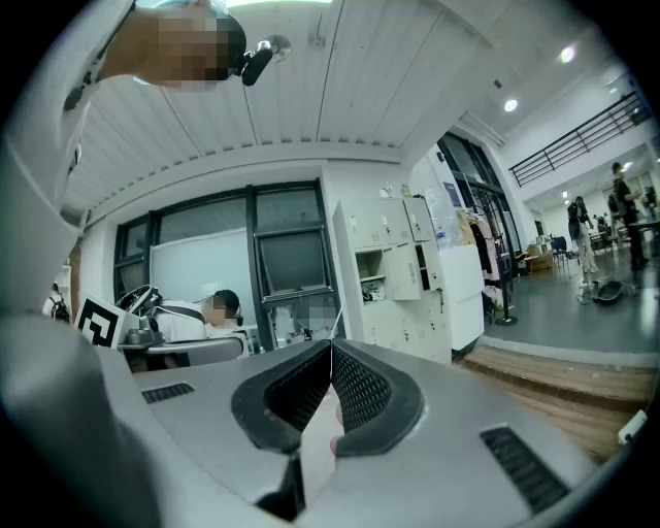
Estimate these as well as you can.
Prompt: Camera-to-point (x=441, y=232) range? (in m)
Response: Approx. 1.32 m

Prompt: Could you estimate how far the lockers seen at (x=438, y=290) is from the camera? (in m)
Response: Approx. 1.26 m

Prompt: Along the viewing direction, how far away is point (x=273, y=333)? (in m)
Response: Approx. 1.84 m

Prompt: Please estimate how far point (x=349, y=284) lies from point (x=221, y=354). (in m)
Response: Approx. 1.23 m

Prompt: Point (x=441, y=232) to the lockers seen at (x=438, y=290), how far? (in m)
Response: Approx. 0.56 m

